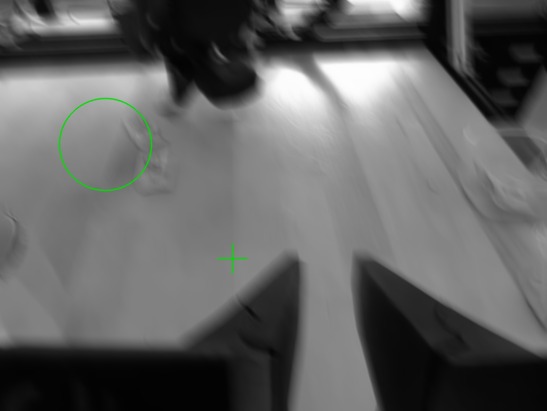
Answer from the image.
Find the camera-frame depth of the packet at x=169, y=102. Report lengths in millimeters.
514 mm or so.

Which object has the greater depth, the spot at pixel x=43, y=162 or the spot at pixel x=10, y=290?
The spot at pixel x=43, y=162, it's more distant.

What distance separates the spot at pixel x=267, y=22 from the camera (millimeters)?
Roughly 643 mm from the viewpoint.

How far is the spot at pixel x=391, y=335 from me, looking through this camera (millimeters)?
About 74 mm from the camera.

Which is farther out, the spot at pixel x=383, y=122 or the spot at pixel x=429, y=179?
The spot at pixel x=383, y=122 is the farther one.

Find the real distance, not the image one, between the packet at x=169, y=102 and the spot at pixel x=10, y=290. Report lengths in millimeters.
I'd say 361 mm.

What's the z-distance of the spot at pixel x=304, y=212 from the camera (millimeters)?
The camera is 368 mm from the spot at pixel x=304, y=212.

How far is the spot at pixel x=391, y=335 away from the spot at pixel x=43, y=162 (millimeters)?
Approximately 464 mm.

